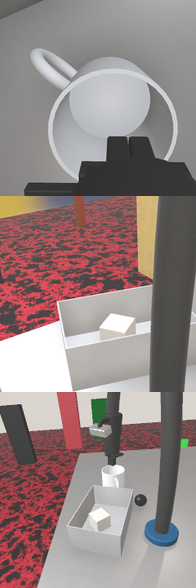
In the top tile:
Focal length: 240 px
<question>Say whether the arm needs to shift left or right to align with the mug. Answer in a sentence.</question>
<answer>Aligning the TCP with the mug requires a shift to the left.</answer>
